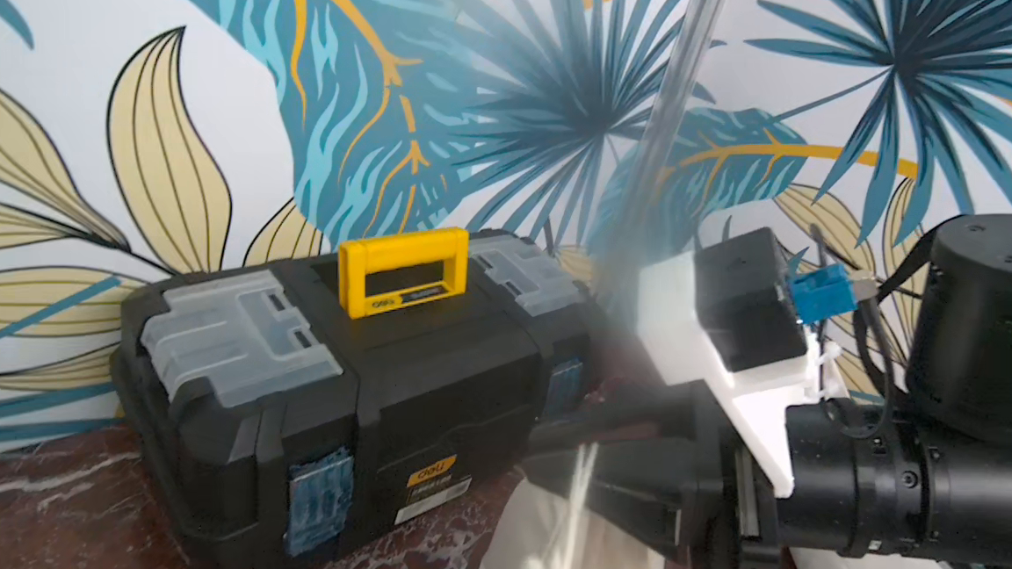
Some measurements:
What does the toolbox measure lengthwise?
I make the toolbox about 15.7 in.
will need to grip the toolbox, how wide is it
About 9.4 in, judging by the image.
